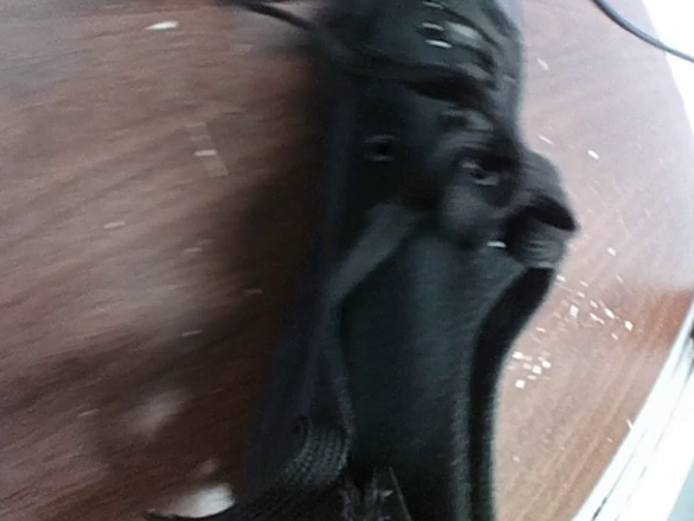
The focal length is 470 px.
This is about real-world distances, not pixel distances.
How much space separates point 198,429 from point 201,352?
0.86 inches

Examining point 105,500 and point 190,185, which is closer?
point 105,500

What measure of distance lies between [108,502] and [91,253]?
0.067 meters

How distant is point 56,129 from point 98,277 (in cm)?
4.3

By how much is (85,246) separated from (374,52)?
0.308ft

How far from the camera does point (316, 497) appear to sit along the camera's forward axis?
87mm

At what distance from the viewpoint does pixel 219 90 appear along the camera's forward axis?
0.138 m

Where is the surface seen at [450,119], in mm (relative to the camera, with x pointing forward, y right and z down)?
(116, 27, -36)

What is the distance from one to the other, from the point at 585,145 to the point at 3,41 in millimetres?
306

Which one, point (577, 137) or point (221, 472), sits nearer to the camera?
point (221, 472)

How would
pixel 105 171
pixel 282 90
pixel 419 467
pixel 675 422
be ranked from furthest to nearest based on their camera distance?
pixel 675 422, pixel 282 90, pixel 105 171, pixel 419 467

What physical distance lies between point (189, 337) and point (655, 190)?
0.387m

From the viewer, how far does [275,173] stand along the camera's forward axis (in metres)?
0.146

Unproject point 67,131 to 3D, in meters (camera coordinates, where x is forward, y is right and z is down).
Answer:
(0.110, -0.077, -0.035)

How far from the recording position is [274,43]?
0.151 meters

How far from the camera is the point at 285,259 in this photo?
0.144 m

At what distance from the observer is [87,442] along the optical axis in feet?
0.342

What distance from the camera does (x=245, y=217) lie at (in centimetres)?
13.8

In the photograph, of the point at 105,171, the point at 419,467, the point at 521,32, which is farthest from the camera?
the point at 521,32

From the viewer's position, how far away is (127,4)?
0.122m

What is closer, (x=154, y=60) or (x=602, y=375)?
(x=154, y=60)

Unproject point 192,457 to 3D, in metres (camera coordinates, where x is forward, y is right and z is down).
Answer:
(0.120, -0.044, 0.055)

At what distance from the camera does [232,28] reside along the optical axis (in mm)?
142
